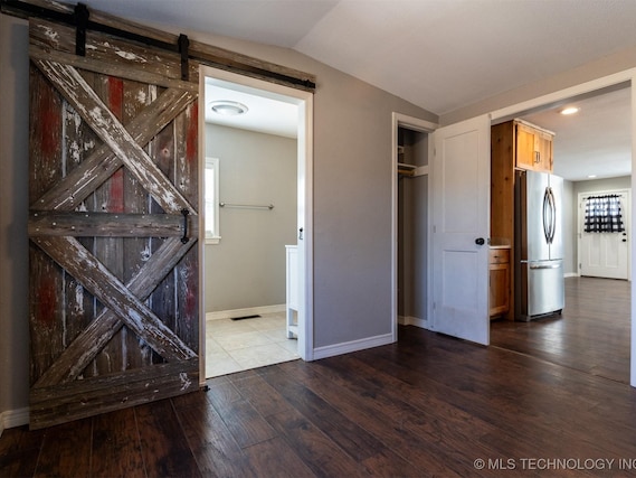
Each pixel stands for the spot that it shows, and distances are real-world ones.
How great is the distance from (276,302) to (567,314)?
3870mm

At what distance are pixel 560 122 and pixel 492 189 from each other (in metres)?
1.11

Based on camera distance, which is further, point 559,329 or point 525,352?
point 559,329

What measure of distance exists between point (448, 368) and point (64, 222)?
2.69 m

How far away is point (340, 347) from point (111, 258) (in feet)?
6.08

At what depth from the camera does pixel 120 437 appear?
172 centimetres

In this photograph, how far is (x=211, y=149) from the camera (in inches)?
167

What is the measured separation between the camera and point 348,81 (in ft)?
9.71

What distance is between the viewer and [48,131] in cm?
185

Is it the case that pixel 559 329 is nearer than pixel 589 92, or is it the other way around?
pixel 589 92

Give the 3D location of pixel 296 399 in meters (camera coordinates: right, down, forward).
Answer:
(-0.13, 0.99, 2.11)

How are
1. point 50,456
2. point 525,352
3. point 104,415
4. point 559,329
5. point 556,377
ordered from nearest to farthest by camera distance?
point 50,456 < point 104,415 < point 556,377 < point 525,352 < point 559,329

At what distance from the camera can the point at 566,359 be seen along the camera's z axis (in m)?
2.75

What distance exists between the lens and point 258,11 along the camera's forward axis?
2142 millimetres

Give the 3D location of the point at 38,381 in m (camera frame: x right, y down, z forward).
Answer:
(-1.48, 0.75, 1.81)

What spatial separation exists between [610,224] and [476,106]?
7164 mm

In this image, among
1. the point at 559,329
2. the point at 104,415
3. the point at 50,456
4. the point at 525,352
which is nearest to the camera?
the point at 50,456

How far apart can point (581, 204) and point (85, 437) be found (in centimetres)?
1053

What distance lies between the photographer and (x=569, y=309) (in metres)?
4.77

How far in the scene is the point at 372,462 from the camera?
58.8 inches

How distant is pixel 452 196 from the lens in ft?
11.0

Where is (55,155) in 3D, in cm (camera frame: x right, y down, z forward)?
(-143, -46, 186)

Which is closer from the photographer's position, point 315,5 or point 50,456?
point 50,456
